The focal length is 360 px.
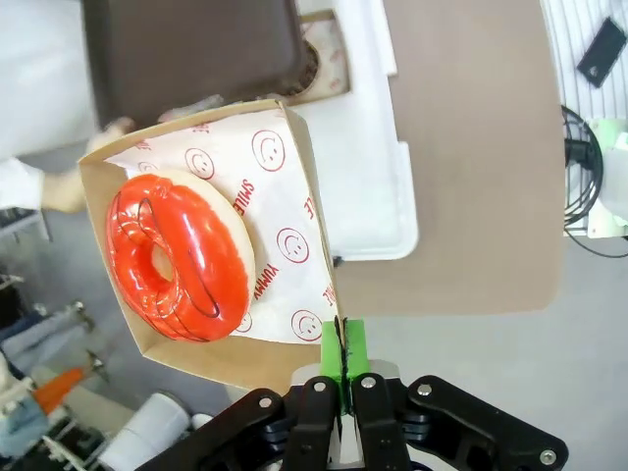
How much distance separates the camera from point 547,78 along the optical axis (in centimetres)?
39.8

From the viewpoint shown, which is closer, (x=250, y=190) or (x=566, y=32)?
(x=250, y=190)

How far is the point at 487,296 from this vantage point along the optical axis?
558 millimetres

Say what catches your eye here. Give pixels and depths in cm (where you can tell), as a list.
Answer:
- red donut [177,259]: 14.6 cm
- cardboard tray [217,354]

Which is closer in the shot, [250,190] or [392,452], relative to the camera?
[392,452]

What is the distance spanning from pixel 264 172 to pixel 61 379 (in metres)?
3.762

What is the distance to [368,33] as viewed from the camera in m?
0.448

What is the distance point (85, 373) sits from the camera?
2967 mm

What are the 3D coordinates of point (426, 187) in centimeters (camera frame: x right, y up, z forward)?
(17.2, 7.9, 52.3)

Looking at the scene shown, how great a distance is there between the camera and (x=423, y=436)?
95 mm

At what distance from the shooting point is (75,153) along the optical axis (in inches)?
76.11

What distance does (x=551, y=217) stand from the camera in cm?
47.1

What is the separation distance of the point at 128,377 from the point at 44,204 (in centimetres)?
296.8

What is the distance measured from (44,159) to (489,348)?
3070mm

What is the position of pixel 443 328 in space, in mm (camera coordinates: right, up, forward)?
(540, -370, 1390)

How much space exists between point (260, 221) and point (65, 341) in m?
3.391

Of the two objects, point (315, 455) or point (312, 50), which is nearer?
point (315, 455)

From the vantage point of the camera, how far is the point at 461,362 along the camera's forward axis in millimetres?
1461
